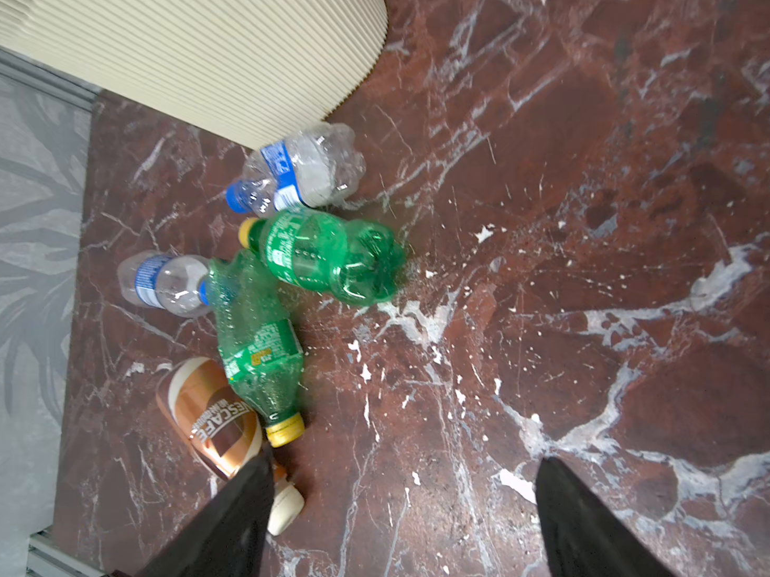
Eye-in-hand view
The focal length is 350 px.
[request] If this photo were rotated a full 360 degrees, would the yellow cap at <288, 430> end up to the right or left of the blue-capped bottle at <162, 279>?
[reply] right
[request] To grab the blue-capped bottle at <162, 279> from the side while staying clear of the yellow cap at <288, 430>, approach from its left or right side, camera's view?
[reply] left
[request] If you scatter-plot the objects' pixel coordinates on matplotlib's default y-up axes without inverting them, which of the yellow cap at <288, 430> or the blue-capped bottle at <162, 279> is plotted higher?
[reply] the yellow cap
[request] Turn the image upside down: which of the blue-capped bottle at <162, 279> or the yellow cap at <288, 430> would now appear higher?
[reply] the yellow cap
